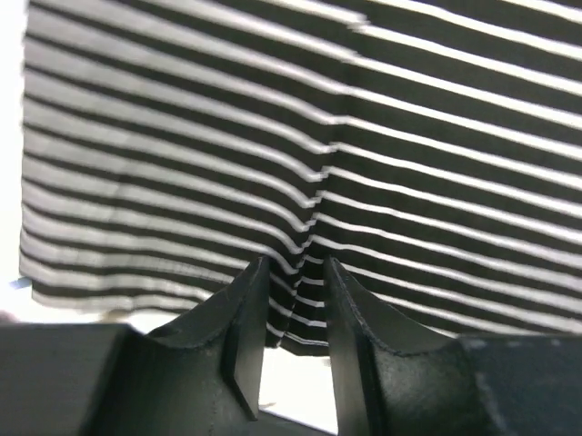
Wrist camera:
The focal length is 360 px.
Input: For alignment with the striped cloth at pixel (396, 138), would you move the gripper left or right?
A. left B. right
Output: B.
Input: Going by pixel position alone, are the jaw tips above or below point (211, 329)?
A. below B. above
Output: B.
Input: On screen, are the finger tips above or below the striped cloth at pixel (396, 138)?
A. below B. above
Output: A.
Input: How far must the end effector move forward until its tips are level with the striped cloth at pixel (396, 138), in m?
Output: 0.025 m.
